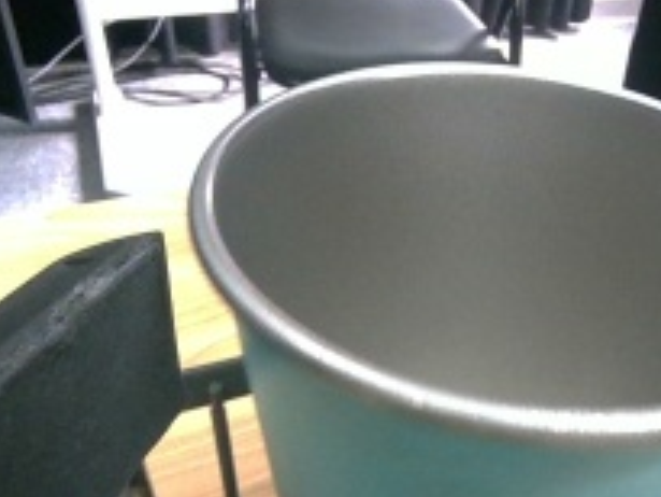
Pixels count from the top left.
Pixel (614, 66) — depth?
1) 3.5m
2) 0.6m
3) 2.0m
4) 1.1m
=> 3)
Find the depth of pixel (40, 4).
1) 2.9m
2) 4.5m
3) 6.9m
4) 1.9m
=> 4)
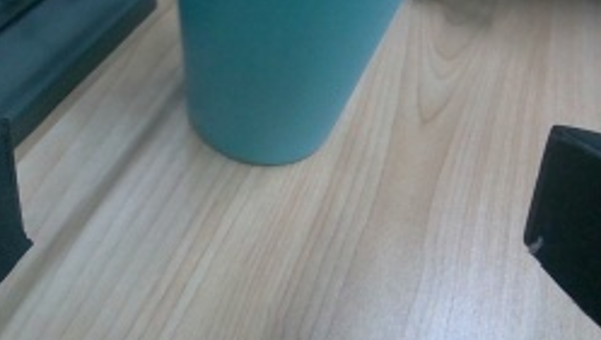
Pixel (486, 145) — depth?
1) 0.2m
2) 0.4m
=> 1)
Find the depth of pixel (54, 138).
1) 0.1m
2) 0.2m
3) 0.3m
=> 2)
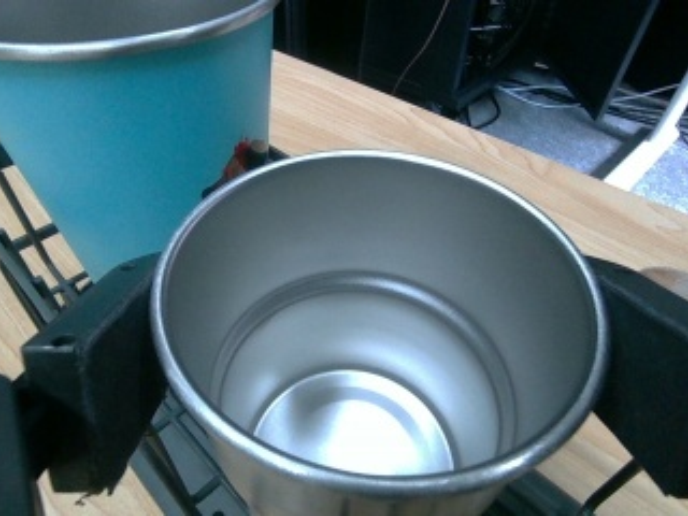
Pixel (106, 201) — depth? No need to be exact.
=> 0.1m.
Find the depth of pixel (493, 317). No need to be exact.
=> 0.1m.
